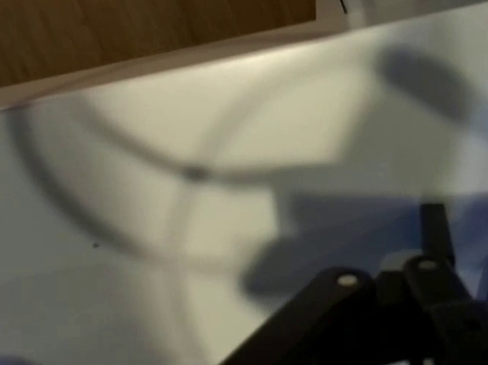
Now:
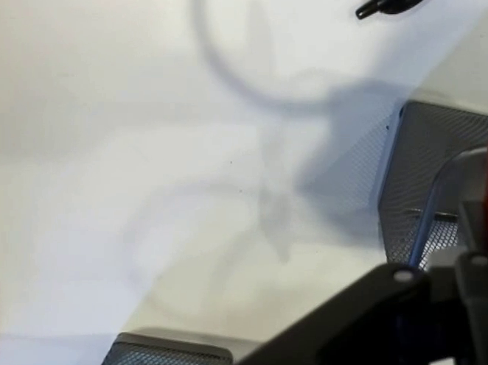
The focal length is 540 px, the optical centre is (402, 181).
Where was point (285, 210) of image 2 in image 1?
out of view
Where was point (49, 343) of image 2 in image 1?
out of view
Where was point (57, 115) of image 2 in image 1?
out of view
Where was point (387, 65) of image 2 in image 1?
out of view
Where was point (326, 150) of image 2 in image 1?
out of view
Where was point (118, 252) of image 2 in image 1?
out of view
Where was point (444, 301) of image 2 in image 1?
on the gripper
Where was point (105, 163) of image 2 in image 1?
out of view
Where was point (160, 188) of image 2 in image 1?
out of view
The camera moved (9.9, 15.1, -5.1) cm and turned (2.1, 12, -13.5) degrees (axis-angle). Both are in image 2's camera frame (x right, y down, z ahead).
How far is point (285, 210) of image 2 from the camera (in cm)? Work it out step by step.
In image 1: out of view, so can't triangulate
Depth by eye ≈ 30.7 cm
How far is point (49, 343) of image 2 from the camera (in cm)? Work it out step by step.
In image 1: out of view, so can't triangulate
Depth by eye ≈ 31.2 cm
